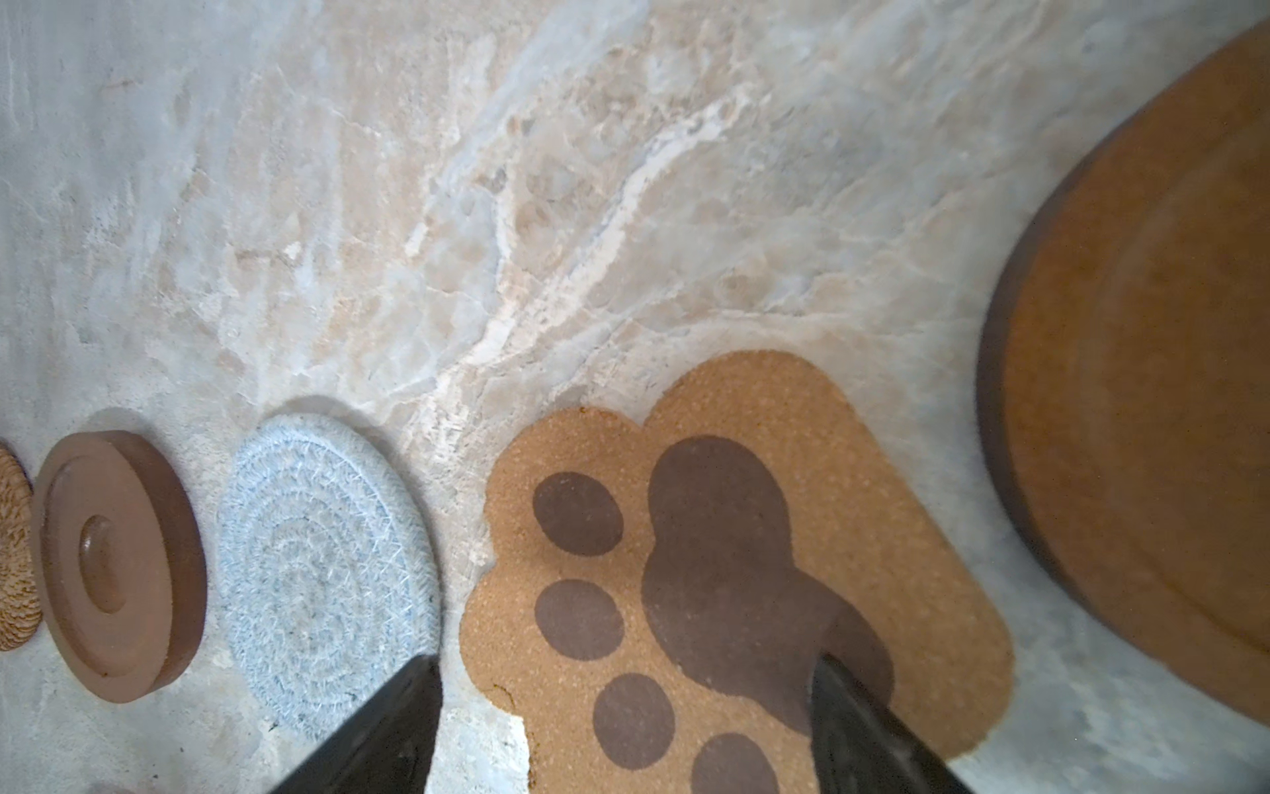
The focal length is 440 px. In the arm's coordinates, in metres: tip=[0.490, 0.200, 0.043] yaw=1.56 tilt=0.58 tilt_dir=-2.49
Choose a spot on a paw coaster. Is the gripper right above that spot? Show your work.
Paw coaster: pixel (716, 541)
Where the gripper would land: (634, 642)
Gap right in the image ≈ 0.020 m
Gap up in the image ≈ 0.025 m
Image right, in the arm's axes = (cos(yaw), sin(yaw)) = (cos(1.56), sin(1.56)) = (0.011, 1.000)
Image up, in the arm's axes = (-sin(yaw), cos(yaw)) = (-1.000, 0.011)
Move = gap right × image right + gap up × image up = 0.020 × (0.011, 1.000) + 0.025 × (-1.000, 0.011) = (-0.025, 0.020) m
New position = tip + move = (0.490, 0.200) + (-0.025, 0.020) = (0.465, 0.220) m
Length of the move = √((-0.025)² + 0.020²) = 0.032 m
Lined up (within 0.02 m)? 0.032 ≥ 0.02, so no
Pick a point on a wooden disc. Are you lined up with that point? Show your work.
Wooden disc: pixel (116, 552)
Where the gripper would land: (634, 642)
Gap right in the image ≈ -0.237 m
Gap up in the image ≈ -0.001 m
Image right, in the arm's axes = (cos(yaw), sin(yaw)) = (cos(1.56), sin(1.56)) = (0.011, 1.000)
Image up, in the arm's axes = (-sin(yaw), cos(yaw)) = (-1.000, 0.011)
Move = gap right × image right + gap up × image up = -0.237 × (0.011, 1.000) + (-0.001) × (-1.000, 0.011) = (-0.002, -0.237) m
New position = tip + move = (0.490, 0.200) + (-0.002, -0.237) = (0.488, -0.037) m
Length of the move = √((-0.002)² + (-0.237)²) = 0.237 m
Lined up (within 0.02 m)? 0.237 ≥ 0.02, so no
